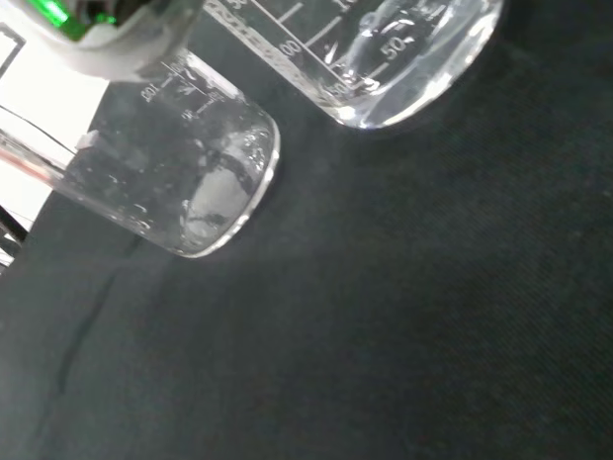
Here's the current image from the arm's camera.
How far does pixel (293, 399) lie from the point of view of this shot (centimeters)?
around 14.3 centimeters
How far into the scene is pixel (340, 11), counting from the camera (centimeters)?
around 14.3 centimeters
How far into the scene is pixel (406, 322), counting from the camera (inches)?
around 5.0 inches
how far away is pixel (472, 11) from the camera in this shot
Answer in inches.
around 5.9 inches
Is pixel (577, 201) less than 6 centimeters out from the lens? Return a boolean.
false
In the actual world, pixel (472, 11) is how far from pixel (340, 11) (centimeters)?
around 3.4 centimeters
